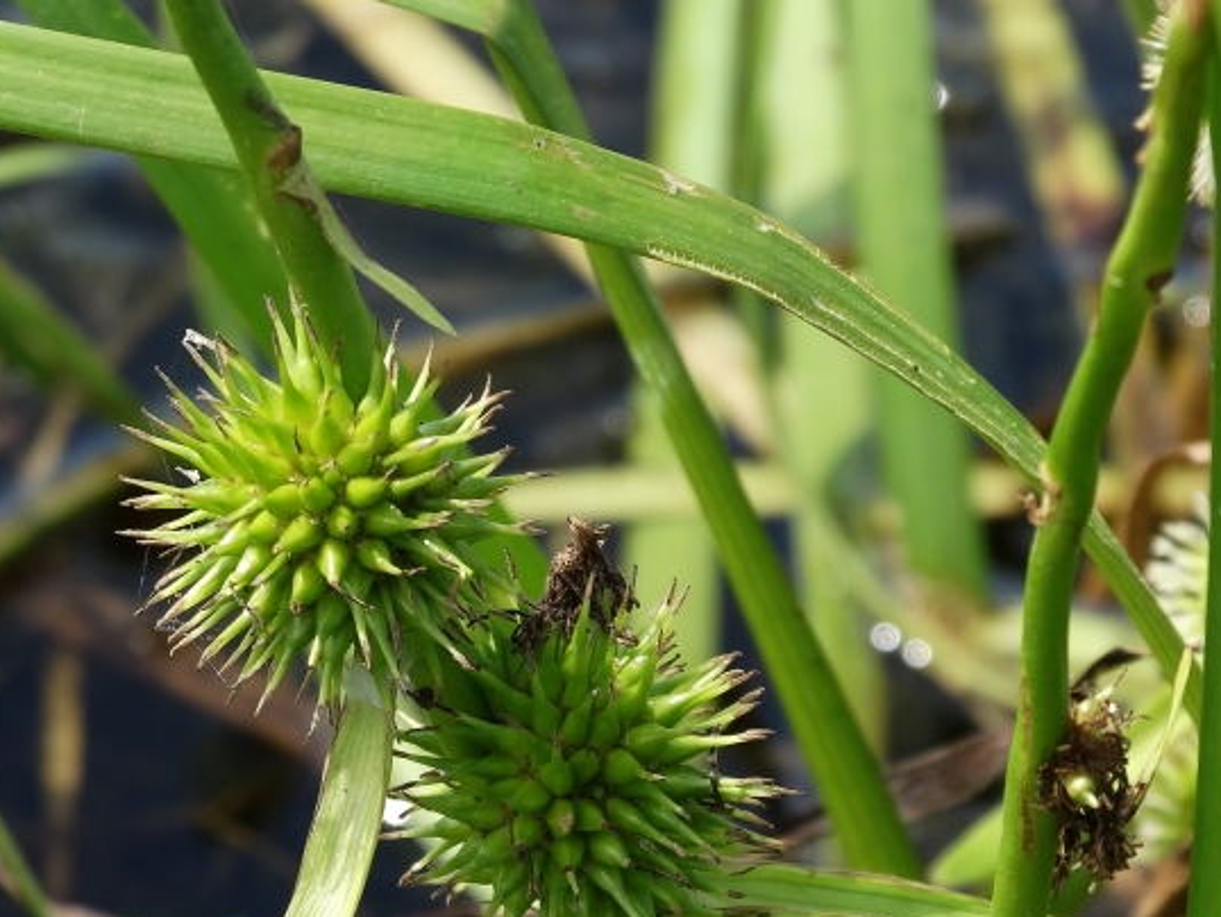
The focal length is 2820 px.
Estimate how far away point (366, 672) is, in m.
0.18
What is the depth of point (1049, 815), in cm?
16.7
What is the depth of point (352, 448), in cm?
16.8
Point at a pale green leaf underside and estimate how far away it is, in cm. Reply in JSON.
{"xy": [323, 893], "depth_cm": 17.4}
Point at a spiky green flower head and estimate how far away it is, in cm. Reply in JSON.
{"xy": [584, 772], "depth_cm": 18.1}
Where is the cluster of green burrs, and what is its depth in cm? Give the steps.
Pixel: (318, 511)
Edge pixels: (146, 439), (486, 575)
Size in the image = √((486 - 146)² + (575 - 439)²) = 366 px
Physical size ≈ 2.2 cm
Depth = focal length · physical size / size in the image = 2820 · 2.2 / 366 = 17.0 cm
